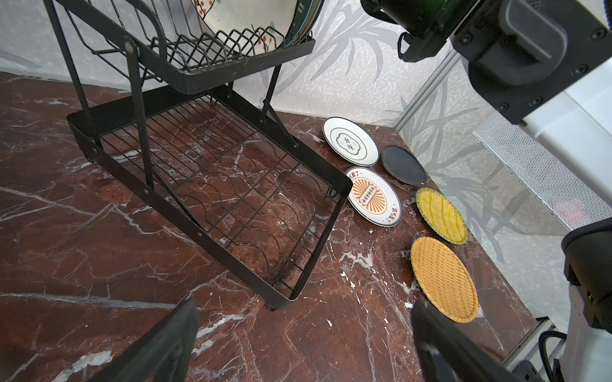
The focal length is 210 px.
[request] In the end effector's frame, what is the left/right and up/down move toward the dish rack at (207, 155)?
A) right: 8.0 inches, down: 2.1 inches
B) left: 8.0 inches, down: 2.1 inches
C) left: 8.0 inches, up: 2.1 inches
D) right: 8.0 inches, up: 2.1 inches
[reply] B
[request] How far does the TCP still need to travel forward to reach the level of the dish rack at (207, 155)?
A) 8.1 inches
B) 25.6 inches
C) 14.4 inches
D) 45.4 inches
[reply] C
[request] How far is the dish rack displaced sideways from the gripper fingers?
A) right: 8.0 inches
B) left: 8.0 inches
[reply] B
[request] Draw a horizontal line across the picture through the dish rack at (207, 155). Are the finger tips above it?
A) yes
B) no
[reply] B
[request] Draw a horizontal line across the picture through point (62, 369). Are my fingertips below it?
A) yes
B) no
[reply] B
